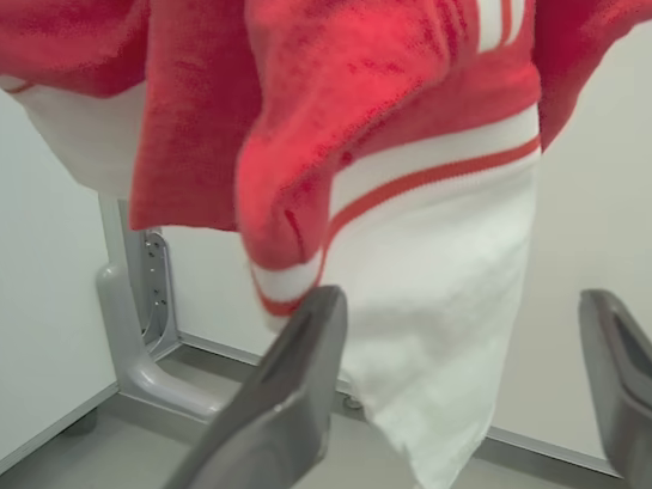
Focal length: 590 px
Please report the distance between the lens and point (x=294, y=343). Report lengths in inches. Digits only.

3.8

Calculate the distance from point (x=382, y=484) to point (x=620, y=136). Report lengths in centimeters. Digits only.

53.1

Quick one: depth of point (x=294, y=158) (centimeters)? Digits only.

9.6

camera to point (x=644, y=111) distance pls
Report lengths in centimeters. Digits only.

53.3

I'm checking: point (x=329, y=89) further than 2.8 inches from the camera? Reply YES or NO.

YES

